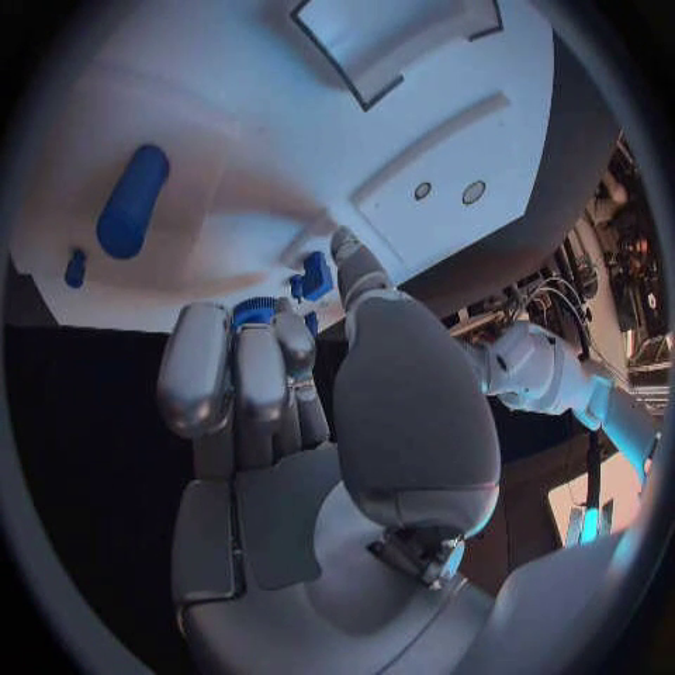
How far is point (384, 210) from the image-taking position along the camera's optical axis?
4.54 inches

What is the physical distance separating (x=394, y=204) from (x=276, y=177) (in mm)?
77

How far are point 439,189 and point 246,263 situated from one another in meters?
0.149

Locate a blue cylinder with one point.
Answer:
(134, 201)

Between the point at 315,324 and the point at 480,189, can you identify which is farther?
the point at 315,324

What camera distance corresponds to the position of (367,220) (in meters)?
0.121

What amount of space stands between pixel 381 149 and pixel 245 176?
0.242ft

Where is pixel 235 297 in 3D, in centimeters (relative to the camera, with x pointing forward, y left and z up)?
(17.3, 9.7, 3.2)

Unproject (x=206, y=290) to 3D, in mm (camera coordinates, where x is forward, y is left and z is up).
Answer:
(146, 115, 34)

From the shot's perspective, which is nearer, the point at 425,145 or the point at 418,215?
the point at 425,145

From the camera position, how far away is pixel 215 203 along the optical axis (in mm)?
83

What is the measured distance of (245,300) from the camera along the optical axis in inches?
7.16

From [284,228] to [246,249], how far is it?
31mm

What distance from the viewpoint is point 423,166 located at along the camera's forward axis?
8.8cm

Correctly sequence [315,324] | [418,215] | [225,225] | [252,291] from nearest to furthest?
[225,225], [418,215], [252,291], [315,324]

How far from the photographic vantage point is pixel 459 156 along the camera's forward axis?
0.080 meters

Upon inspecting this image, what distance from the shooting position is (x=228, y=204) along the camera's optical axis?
0.287 ft

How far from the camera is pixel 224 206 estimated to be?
0.285 ft
